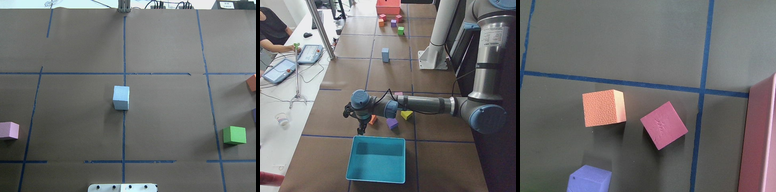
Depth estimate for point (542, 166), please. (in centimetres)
39.9 cm

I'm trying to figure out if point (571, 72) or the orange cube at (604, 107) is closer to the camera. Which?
the orange cube at (604, 107)

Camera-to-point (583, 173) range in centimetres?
34.7 cm

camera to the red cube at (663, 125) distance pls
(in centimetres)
31.5 cm

